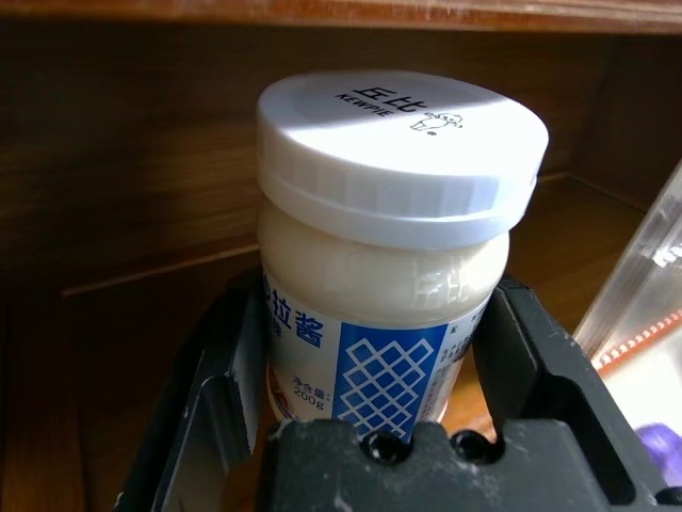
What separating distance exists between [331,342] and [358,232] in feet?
0.081

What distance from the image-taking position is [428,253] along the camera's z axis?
66 millimetres

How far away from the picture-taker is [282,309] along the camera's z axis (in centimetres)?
8.0

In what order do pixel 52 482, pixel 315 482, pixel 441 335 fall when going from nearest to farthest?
pixel 315 482, pixel 441 335, pixel 52 482

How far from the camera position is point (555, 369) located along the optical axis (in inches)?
2.64

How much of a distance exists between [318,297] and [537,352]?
0.127 feet

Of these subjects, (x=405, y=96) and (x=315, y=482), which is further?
(x=405, y=96)

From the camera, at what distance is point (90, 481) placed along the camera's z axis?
0.428 ft

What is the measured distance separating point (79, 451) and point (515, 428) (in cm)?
14.3

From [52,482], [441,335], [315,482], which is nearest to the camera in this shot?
[315,482]

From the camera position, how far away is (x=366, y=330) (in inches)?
2.85

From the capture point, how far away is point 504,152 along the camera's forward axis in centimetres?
6.3

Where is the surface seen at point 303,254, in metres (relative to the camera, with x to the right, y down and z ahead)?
(-0.006, 0.000, 0.069)

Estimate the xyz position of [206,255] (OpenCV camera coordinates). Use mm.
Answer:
(-80, -1, 247)

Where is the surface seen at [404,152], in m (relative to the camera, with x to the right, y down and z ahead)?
(0.009, -0.015, 0.061)

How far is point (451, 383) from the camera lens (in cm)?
9.6

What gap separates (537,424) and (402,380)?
0.090 feet

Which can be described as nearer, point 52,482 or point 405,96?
point 405,96

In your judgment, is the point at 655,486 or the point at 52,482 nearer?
the point at 655,486

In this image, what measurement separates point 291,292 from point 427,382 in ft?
0.115

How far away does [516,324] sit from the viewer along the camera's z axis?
0.077 metres

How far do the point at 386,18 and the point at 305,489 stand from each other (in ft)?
0.242

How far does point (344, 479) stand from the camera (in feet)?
0.186
